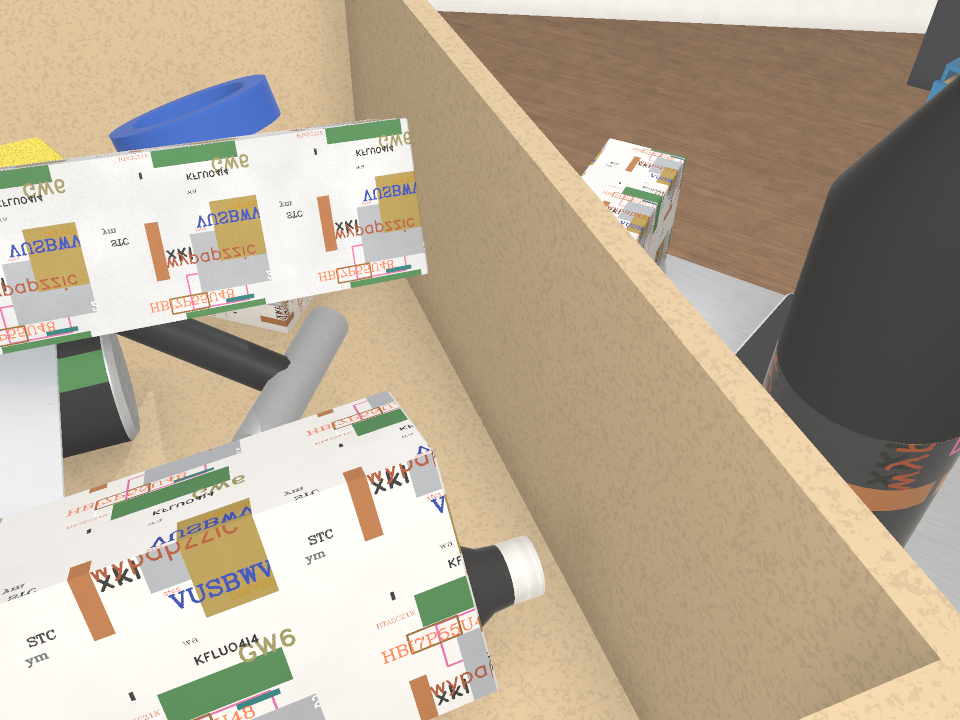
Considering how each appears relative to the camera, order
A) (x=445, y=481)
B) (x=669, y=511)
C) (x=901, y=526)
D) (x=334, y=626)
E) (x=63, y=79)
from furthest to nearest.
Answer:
1. (x=63, y=79)
2. (x=445, y=481)
3. (x=901, y=526)
4. (x=669, y=511)
5. (x=334, y=626)

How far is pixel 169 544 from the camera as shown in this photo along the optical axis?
259mm

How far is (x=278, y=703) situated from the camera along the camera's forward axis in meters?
0.284

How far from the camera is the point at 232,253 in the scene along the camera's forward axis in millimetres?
377

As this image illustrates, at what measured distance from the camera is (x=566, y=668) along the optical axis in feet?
1.458

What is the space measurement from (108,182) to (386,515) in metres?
0.185

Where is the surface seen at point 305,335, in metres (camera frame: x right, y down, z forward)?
(-0.104, -0.015, 0.526)

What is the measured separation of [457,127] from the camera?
468mm

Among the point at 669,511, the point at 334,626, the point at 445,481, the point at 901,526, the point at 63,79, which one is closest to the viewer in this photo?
the point at 334,626

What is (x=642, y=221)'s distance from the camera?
572 mm

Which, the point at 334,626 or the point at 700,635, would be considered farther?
the point at 700,635

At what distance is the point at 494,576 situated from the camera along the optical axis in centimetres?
41.5

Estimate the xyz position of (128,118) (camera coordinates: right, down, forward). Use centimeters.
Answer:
(-25.2, -17.3, 63.6)

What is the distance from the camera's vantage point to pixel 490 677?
30.6 centimetres

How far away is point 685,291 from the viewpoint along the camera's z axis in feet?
2.192

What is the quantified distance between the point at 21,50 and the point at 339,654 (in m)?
0.491

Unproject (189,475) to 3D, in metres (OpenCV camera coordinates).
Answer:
(-0.100, 0.040, 0.305)

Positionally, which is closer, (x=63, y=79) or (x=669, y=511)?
(x=669, y=511)

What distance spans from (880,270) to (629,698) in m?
0.240

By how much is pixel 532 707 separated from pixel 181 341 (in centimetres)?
27.4

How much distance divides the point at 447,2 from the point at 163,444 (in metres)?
3.068

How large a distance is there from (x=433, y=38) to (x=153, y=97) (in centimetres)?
26.5

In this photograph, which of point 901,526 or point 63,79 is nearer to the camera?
point 901,526
